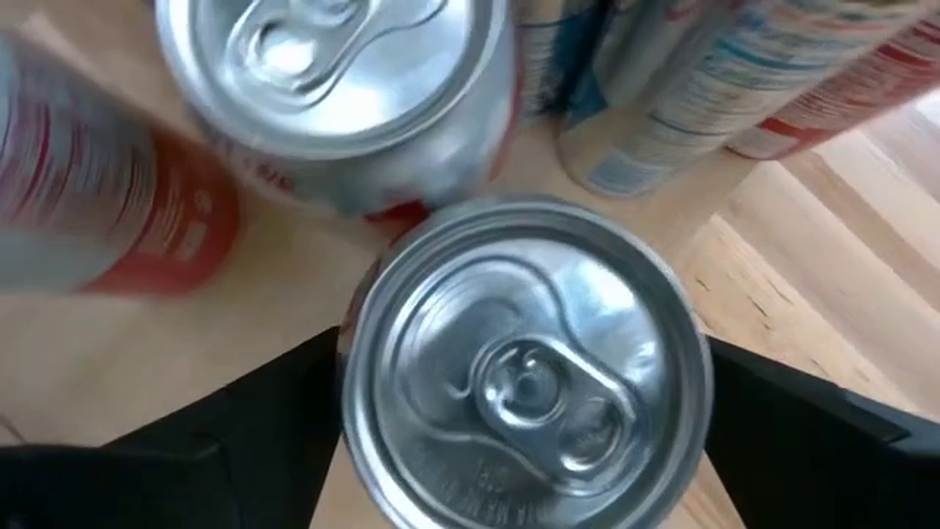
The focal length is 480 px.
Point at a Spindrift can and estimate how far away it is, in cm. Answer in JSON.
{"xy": [526, 387], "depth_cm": 7.6}
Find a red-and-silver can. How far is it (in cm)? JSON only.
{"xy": [119, 199], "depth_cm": 12.3}
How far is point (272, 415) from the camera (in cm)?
7.0
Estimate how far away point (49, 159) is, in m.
0.101
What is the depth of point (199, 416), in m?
0.064
